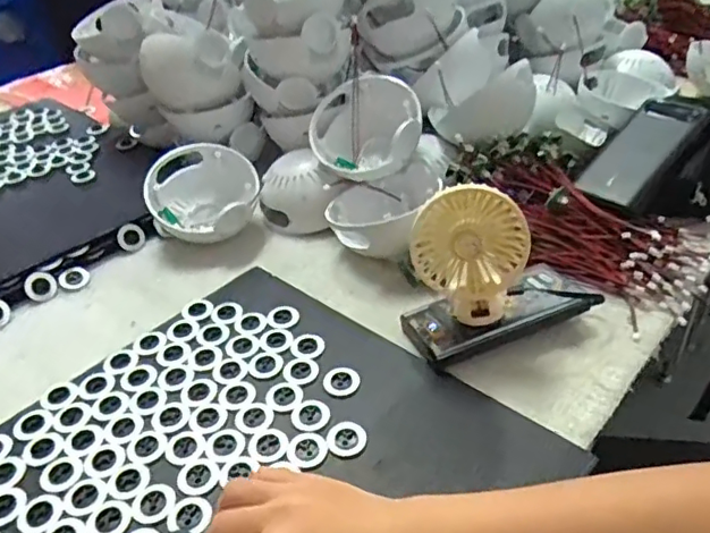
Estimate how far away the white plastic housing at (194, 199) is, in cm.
68.2
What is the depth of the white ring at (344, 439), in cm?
45.9
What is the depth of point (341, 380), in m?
0.501
